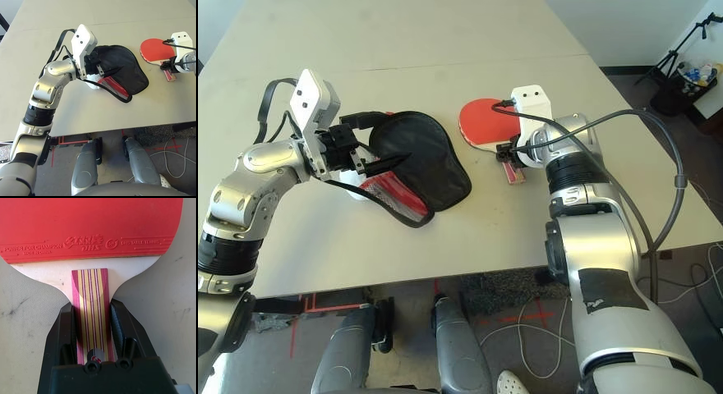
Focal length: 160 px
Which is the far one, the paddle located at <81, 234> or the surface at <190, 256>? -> surface at <190, 256>
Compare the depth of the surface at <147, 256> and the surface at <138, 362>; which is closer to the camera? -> surface at <138, 362>
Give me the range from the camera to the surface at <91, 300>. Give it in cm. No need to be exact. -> 11
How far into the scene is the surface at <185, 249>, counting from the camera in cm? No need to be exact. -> 14
